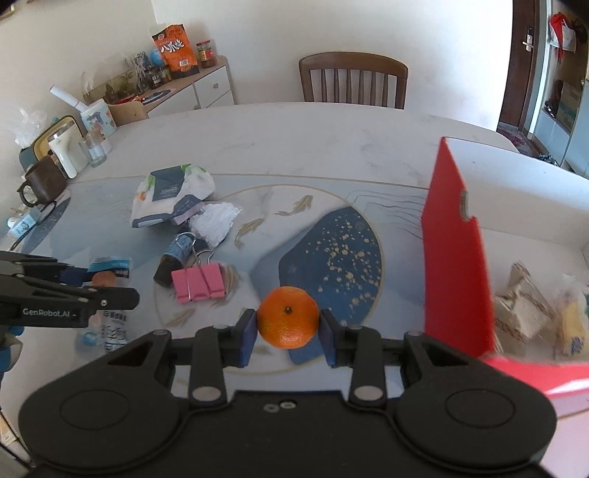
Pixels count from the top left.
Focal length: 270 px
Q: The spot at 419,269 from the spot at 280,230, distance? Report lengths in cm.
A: 16 cm
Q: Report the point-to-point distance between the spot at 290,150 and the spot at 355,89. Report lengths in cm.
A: 84 cm
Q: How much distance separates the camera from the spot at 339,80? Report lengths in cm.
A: 101 cm
